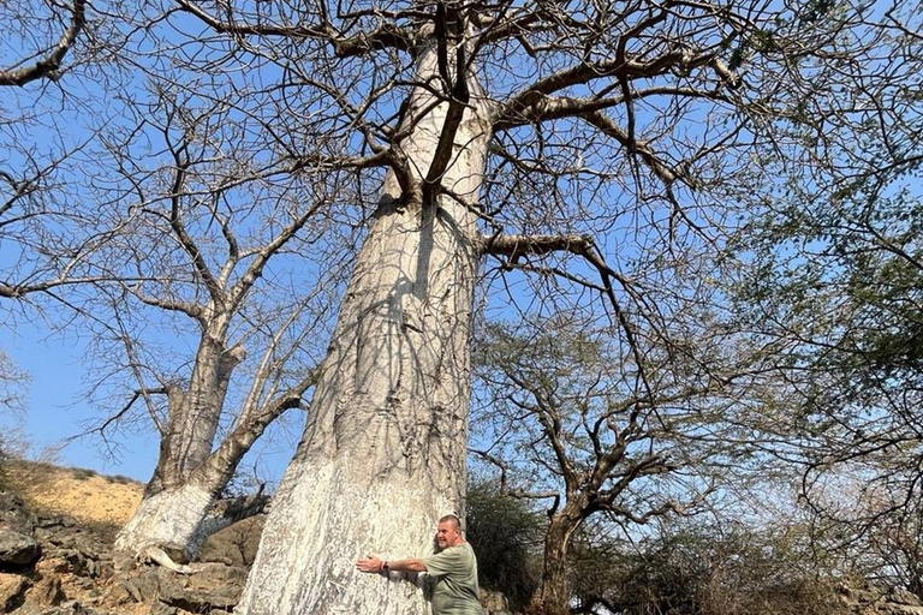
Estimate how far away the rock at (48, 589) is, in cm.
392.6
